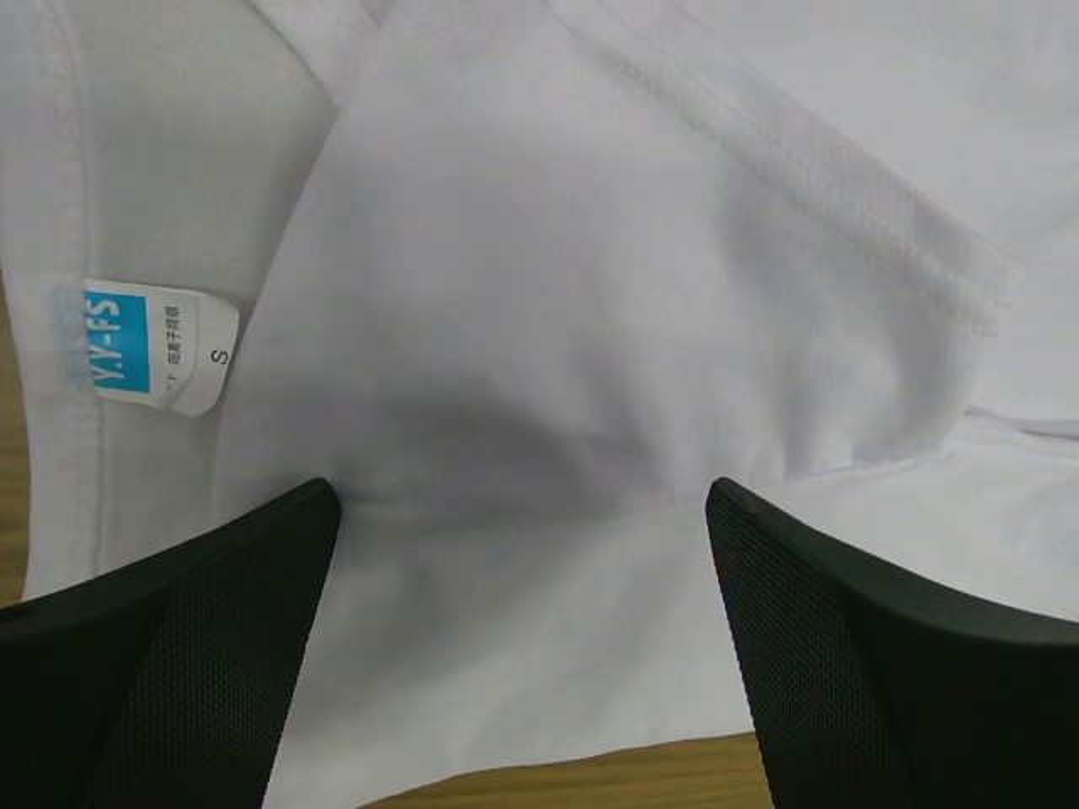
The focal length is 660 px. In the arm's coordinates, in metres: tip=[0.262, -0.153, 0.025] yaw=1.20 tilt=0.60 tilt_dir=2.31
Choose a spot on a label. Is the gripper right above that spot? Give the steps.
Label: pixel (162, 341)
Where the gripper would land: (507, 482)
Gap right in the image ≈ -0.067 m
Gap up in the image ≈ 0.038 m
Image right, in the arm's axes = (cos(yaw), sin(yaw)) = (cos(1.20), sin(1.20)) = (0.362, 0.932)
Image up, in the arm's axes = (-sin(yaw), cos(yaw)) = (-0.932, 0.362)
Move = gap right · image right + gap up · image up = -0.067 · (0.362, 0.932) + 0.038 · (-0.932, 0.362) = (-0.060, -0.049) m
Target = tip + move = (0.262, -0.153) + (-0.060, -0.049) = (0.202, -0.202) m
Length of the move = √((-0.060)² + (-0.049)²) = 0.077 m
Lined up (within 0.02 m)? 0.077 ≥ 0.02, so no
